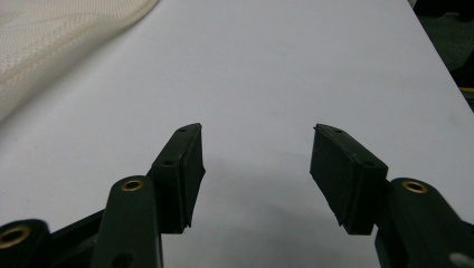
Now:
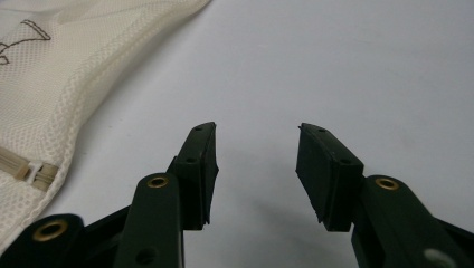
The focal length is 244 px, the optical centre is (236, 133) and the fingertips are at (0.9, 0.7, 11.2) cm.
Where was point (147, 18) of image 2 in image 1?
[67, 28]
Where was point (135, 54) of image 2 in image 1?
[53, 63]
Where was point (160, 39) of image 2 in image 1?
[86, 50]
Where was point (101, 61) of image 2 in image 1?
[5, 69]
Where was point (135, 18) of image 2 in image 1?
[55, 28]
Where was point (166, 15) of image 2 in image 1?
[90, 26]
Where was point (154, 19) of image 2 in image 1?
[76, 29]
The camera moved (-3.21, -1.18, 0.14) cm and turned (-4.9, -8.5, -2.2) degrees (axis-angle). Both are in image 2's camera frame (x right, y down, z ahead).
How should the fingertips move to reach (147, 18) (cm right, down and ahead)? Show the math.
Match in image 1: (67, 28)
Lens distortion: small
Without the rotation = (67, 28) rotated by (4.9, 8.5, 2.2) degrees = (115, 7)
Shift in x = 115 - 147 = -32 px
Pixels from centre = 115 - 236 = -121 px
Depth = (focal length · move right - pixels from centre · move ahead) / shift = (244 · (-3.21) - (-121) · 0.14) / (-32) = (-783.24 - (-16.94)) / (-32) = -766.3 / (-32) = 23.9 cm
Right of the camera ≈ -8.9 cm
Down from the camera ≈ -11.4 cm
From the fingertips = (right, down, depth) - fingertips = (-8.9, -11.4, 23.9) - (0.9, 0.7, 11.2) = (-9.8, -12.1, 12.7) cm
Between the fingers? no
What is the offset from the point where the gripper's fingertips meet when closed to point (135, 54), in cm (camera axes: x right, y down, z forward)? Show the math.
Match in image 1: (53, 63)
Lens distortion: small
Without the rotation = (53, 63) rotated by (4.9, 8.5, 2.2) degrees = (103, 41)
Shift in x = 103 - 135 = -32 px
Pixels from centre = 103 - 236 = -133 px
Depth = (focal length · move right - pixels from centre · move ahead) / shift = (244 · (-3.21) - (-133) · 0.14) / (-32) = (-783.24 - (-18.62)) / (-32) = -764.62 / (-32) = 23.9 cm
Right of the camera ≈ -9.9 cm
Down from the camera ≈ -7.9 cm
From the fingertips = (right, down, depth) - fingertips = (-9.9, -7.9, 23.9) - (0.9, 0.7, 11.2) = (-10.8, -8.6, 12.7) cm
Between the fingers? no
